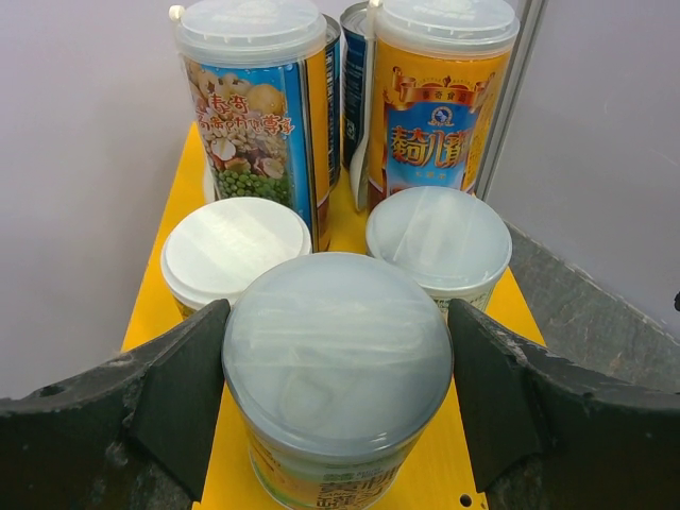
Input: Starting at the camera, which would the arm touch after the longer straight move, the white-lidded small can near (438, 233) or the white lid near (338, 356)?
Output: the white-lidded small can
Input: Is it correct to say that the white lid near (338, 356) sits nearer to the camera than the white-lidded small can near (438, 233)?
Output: yes
